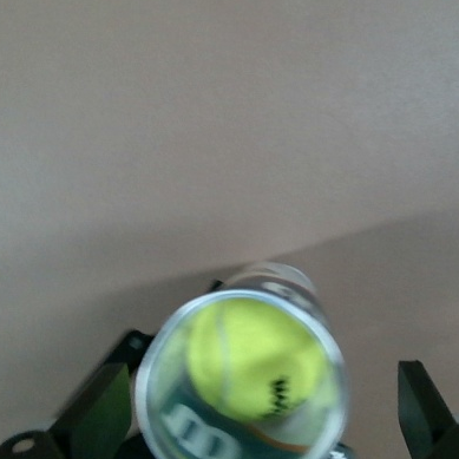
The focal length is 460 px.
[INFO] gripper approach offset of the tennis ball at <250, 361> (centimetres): 3.4
